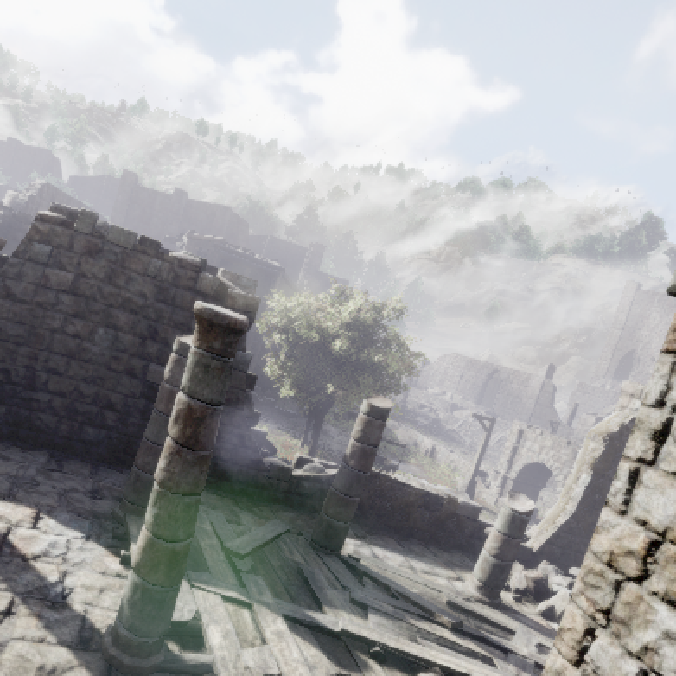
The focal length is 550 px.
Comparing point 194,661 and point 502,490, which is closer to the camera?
point 194,661

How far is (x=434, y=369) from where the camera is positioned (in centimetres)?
6310

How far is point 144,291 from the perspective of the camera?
36.5ft

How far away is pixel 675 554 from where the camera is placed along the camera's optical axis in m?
3.42

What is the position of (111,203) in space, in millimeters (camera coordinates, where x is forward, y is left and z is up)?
(69045, 29489, 17259)

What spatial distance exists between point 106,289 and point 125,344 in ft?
3.91

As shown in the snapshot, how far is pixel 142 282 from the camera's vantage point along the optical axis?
1109 cm

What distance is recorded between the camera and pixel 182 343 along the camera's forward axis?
888 cm

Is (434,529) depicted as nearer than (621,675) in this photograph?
No

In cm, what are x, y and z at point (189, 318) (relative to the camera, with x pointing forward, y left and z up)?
(1146, 321, 38)

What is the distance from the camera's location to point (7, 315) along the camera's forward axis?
33.8ft

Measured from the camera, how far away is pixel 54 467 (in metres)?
9.95

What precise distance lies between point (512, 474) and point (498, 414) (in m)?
25.0

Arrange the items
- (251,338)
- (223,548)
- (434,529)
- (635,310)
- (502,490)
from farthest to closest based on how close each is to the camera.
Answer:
(635,310)
(251,338)
(502,490)
(434,529)
(223,548)

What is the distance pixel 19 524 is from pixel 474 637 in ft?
23.8

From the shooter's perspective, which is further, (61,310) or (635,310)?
(635,310)

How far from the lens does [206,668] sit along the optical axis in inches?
235

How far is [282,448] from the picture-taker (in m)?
26.5

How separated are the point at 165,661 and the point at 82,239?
317 inches

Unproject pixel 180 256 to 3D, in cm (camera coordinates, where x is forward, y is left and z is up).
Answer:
(1136, 336, 168)

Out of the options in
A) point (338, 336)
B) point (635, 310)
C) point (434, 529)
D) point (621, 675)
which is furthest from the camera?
point (635, 310)

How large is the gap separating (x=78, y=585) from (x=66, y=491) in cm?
288

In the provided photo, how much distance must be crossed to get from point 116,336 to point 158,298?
1.16 metres
